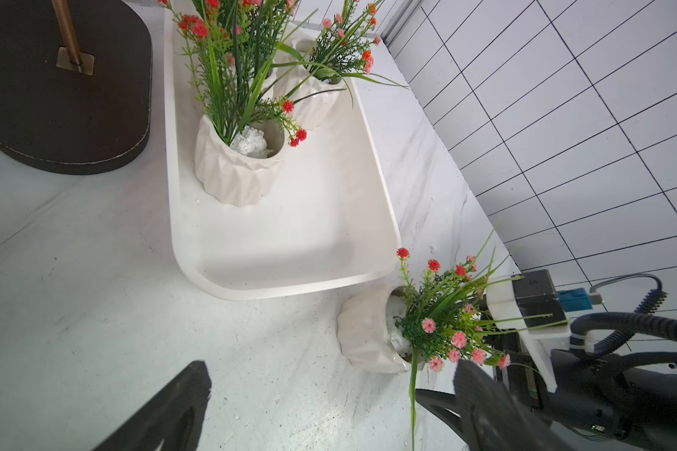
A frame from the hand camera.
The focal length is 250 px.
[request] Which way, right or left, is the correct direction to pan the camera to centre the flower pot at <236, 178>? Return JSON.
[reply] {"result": "left"}
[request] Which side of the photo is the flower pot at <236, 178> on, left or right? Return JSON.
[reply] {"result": "left"}
